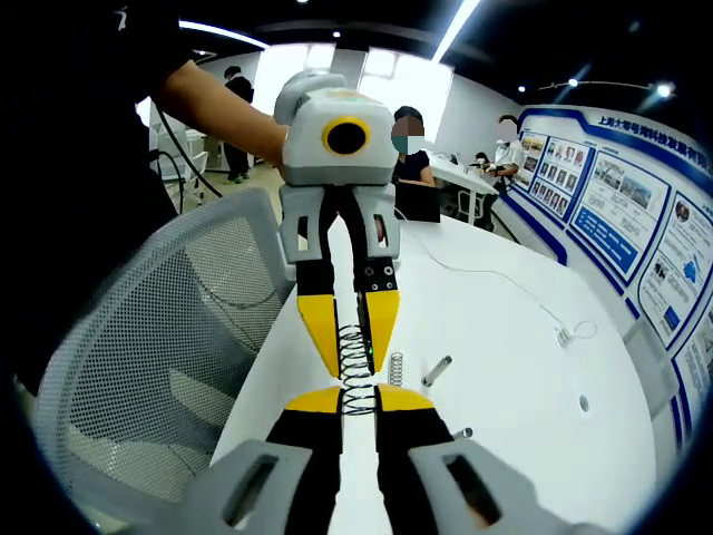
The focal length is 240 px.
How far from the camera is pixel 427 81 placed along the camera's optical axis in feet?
10.21

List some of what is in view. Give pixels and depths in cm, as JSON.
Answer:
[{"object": "slanted pin", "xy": [438, 370], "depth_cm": 25.1}]

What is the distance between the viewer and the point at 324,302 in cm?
13.2

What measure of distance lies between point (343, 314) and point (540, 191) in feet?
12.04

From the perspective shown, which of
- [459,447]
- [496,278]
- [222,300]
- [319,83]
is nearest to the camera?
[459,447]

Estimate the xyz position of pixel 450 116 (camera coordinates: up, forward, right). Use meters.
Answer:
(3.007, 3.431, 1.690)

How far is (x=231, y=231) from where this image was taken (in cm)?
26.7

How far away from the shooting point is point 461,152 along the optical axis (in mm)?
3775

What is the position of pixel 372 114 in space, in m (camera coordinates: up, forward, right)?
(0.092, 0.110, 0.007)

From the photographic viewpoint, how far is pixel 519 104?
285.5 cm

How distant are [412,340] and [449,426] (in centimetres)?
13.8

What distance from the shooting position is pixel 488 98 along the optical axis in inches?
118.54

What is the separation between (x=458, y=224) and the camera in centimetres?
76.4

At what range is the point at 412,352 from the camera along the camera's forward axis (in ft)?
1.02

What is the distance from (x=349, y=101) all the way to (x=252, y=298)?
29.2 cm

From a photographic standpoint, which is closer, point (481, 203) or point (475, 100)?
point (481, 203)

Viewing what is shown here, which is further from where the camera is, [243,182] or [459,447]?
[243,182]

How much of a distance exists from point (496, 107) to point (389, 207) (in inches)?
198.55
